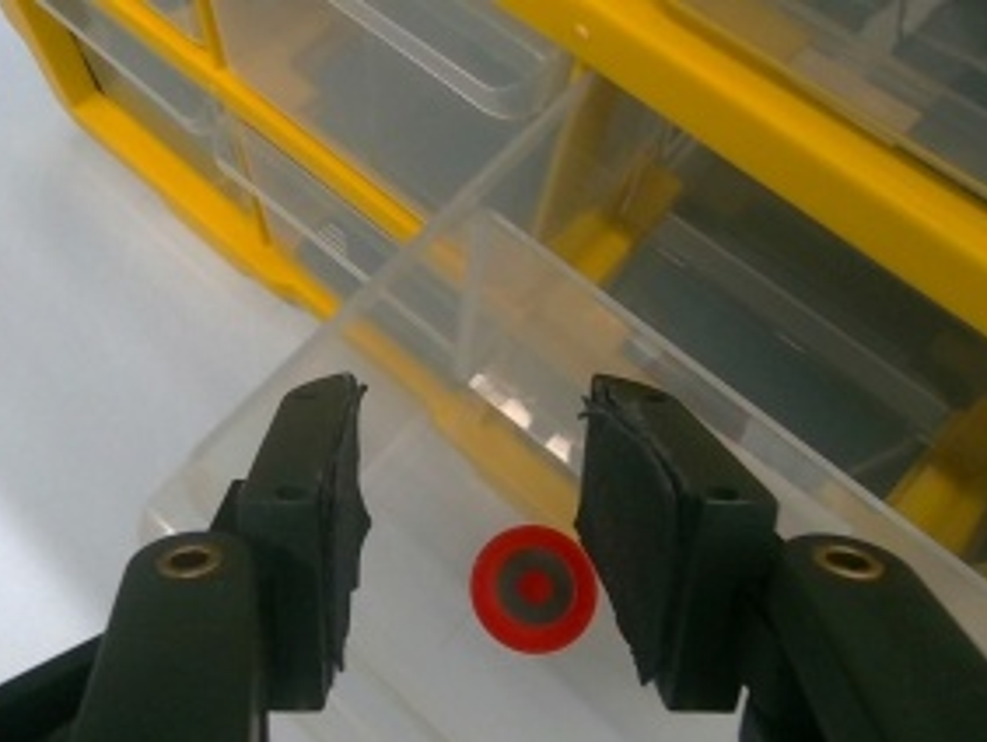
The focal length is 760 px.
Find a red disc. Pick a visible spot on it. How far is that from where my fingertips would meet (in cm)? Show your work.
Where the fingertips would meet: pixel (471, 463), depth ≈ 11.2 cm
Red disc: pixel (533, 586), depth ≈ 17.4 cm
Forward = object depth - fingertip depth = 17.4 - 11.2 = 6.2 cm
Right of the fingertips ≈ 1.9 cm
Down from the fingertips ≈ 3.2 cm
Total distance = √(forward² + right² + down²) = √(6.2² + 1.9² + 3.2²) = 7.2 cm
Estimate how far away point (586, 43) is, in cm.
12.7
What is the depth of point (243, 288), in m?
0.347
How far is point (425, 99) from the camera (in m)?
0.175
